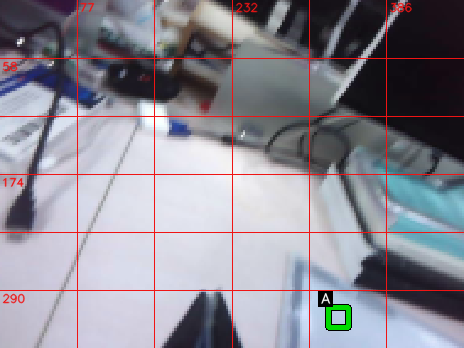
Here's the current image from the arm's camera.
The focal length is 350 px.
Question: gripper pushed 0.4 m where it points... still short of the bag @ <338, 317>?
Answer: no

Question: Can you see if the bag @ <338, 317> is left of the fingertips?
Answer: no

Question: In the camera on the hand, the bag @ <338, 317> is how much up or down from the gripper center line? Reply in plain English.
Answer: Aligning the fingers with the bag @ <338, 317>, as seen in the wrist camera, takes a vertical move of 0.264 m down.

